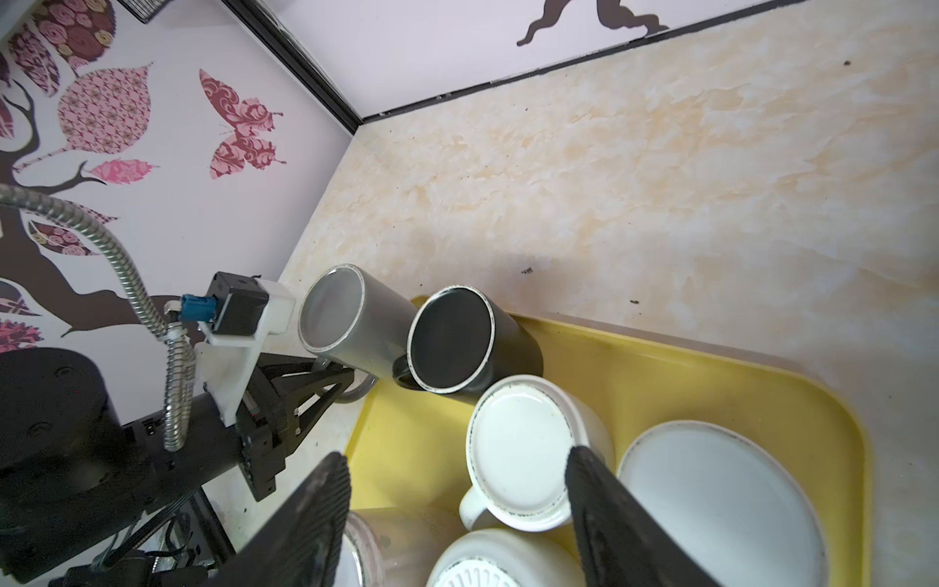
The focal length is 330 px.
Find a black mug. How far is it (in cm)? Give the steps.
Pixel: (471, 345)
Edges: (454, 398), (496, 306)
Span in pixels = √((496 − 454)² + (398 − 306)²) = 101 px
Actual span ≈ 6.8 cm
Distance = focal length × actual span ÷ span in pixels = 330 × 6.8 ÷ 101 = 22.2 cm
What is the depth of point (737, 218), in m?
0.263
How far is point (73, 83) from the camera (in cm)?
48.0
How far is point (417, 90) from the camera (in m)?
0.654
